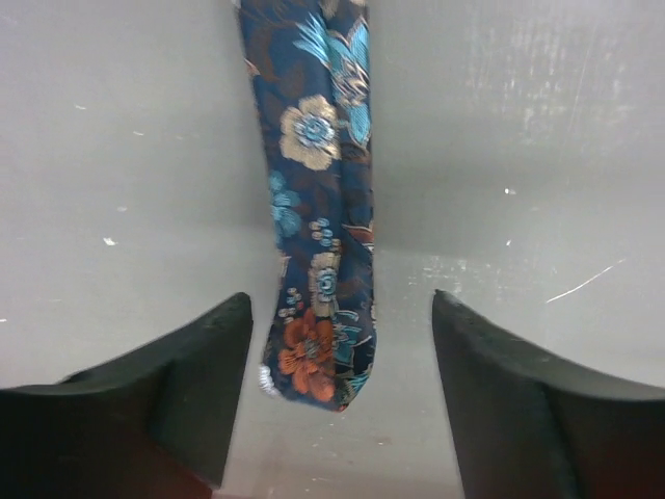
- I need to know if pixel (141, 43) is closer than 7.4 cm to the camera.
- no
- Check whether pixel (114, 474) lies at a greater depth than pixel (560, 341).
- no
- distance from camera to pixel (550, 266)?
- 16.2 cm or so.
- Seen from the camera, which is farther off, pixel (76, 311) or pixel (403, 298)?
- Pixel (76, 311) is more distant.
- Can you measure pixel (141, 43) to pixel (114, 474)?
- Around 15.4 cm.
